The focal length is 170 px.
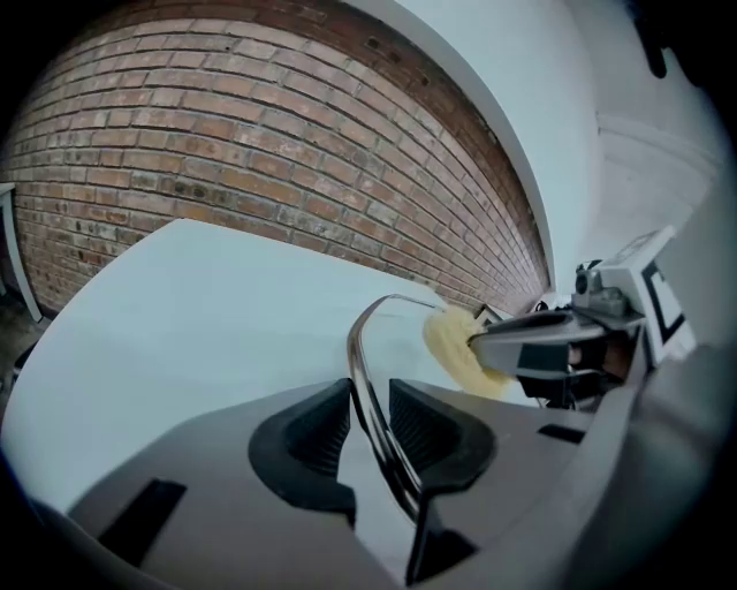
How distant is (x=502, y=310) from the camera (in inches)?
60.24

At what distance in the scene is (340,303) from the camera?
0.977ft

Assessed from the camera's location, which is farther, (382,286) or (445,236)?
(445,236)

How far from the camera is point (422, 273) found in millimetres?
791

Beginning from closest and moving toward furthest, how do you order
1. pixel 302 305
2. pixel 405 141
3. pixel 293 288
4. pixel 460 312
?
pixel 460 312 < pixel 302 305 < pixel 293 288 < pixel 405 141

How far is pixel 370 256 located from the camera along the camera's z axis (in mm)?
638

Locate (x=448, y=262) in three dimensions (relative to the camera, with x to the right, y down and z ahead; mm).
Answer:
(400, -164, 810)

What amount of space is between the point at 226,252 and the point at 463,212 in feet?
2.751

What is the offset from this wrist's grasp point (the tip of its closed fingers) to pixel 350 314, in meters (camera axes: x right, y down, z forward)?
(-0.036, -0.022, 0.176)

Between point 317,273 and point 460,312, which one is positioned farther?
point 317,273

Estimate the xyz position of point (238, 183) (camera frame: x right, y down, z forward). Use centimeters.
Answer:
(-34.4, -29.7, 35.5)

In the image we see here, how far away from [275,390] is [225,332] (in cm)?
8.1

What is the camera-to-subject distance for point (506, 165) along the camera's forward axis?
1.914ft

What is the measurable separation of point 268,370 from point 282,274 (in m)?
0.187

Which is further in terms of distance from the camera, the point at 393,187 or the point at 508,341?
the point at 393,187

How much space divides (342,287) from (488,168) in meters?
0.824

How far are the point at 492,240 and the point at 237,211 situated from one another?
116.5 cm

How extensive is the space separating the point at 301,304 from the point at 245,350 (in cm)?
11.0

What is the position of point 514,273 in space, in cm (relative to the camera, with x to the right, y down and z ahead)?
(120.4, -17.7, 118.2)

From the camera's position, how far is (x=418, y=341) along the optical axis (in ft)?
1.053

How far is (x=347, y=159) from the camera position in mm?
421

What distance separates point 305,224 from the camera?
489 millimetres

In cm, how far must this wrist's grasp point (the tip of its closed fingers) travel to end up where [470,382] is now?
7.5

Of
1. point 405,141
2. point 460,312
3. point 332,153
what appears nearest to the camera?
point 460,312

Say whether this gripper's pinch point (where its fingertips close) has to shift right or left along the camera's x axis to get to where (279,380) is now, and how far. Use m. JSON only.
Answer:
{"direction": "left", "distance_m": 0.088}

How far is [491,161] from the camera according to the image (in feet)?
1.819

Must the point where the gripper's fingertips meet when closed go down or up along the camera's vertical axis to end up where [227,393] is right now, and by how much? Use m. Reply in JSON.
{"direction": "down", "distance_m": 0.025}
